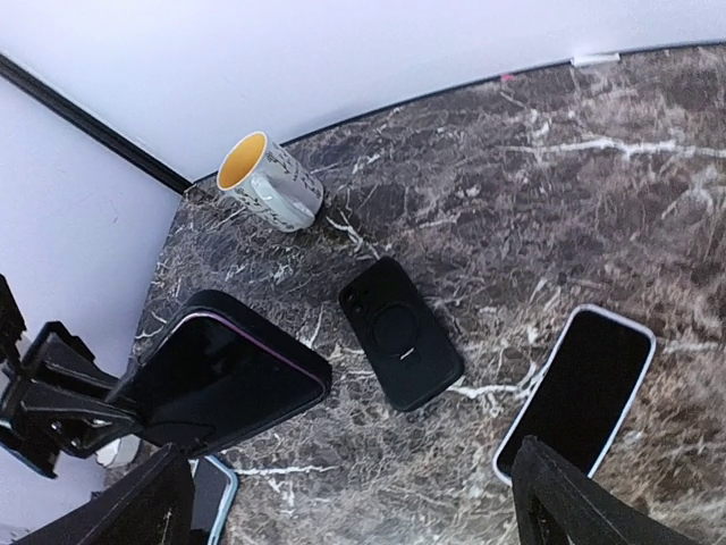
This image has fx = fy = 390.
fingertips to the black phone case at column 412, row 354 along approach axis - 21.3 centimetres
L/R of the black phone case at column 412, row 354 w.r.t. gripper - right
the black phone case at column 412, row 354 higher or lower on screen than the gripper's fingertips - higher
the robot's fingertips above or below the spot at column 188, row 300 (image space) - below
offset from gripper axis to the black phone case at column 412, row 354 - right by 5.2 centimetres, then down by 12.4 centimetres
